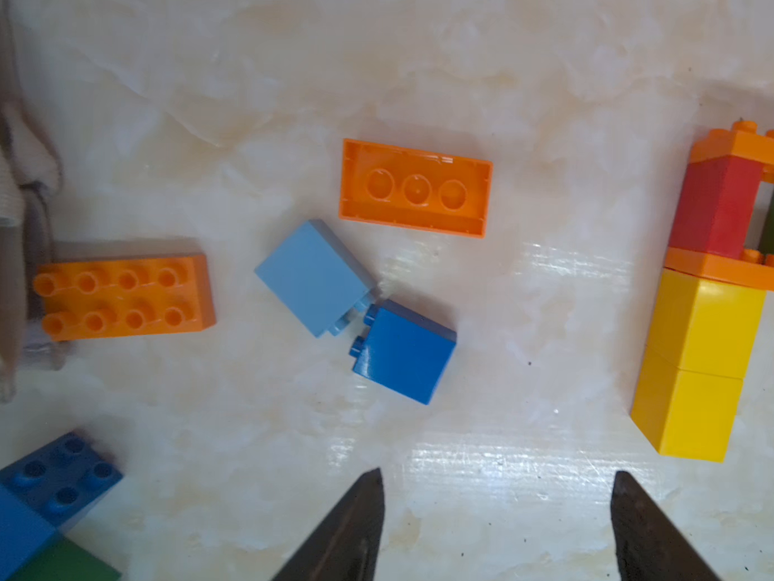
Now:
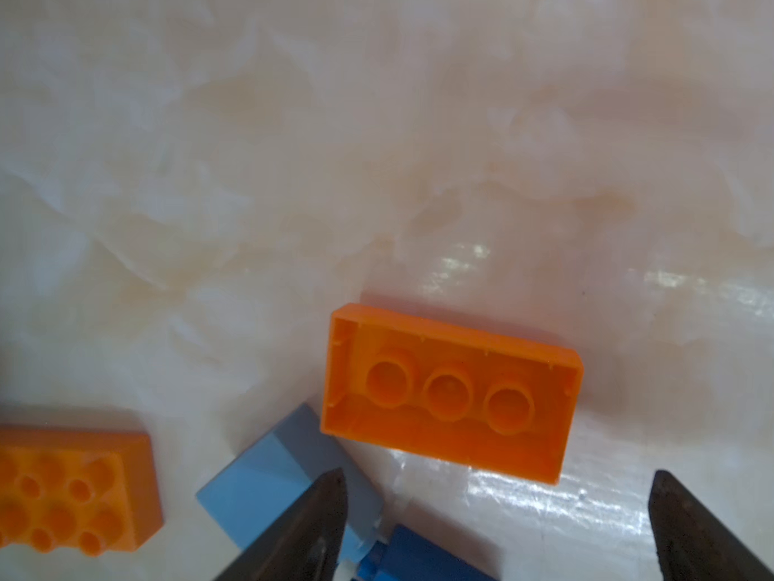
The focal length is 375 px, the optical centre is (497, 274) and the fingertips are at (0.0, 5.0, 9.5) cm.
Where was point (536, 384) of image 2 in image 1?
[468, 179]
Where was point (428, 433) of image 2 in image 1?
[406, 214]
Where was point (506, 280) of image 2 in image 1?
[446, 128]
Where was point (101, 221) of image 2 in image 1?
[171, 100]
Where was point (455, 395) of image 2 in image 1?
[421, 190]
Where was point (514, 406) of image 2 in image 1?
[456, 193]
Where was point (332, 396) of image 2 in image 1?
[345, 194]
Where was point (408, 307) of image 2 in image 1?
[388, 148]
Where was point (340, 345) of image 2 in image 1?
[349, 160]
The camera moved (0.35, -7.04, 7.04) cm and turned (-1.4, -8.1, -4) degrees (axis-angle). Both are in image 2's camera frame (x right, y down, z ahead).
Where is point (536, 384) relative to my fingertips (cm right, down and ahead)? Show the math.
In image 1: (468, 179)
Lens distortion: small, but non-square pixels can throw off triangulation
Depth by eye ≈ 9.7 cm
Right of the camera ≈ 1.0 cm
Down from the camera ≈ 2.7 cm
From the fingertips = (right, down, depth) - fingertips = (1.0, 2.7, 9.7) - (0.0, 5.0, 9.5) = (1.0, -2.3, 0.2) cm
Between the fingers? no
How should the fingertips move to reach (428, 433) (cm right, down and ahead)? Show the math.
In image 1: (406, 214)
Lens distortion: small
With the camera's turn undone = (406, 214) rotated by (1.4, 8.1, 4) degrees = (465, 202)
Parallax in y = 202 - 433 = -231 px
Pixels from centre = 202 - 274 = -72 px
Depth = (focal length · move down - pixels from centre · move ahead) / parallax = (375 · (-7.04) - (-72) · 7.04) / (-231) = (-2640 - (-506.88)) / (-231) = -2133.12 / (-231) = 9.2 cm
Right of the camera ≈ -1.7 cm
Down from the camera ≈ 3.7 cm
From the fingertips = (right, down, depth) - fingertips = (-1.7, 3.7, 9.2) - (0.0, 5.0, 9.5) = (-1.7, -1.3, -0.3) cm
Between the fingers? maybe
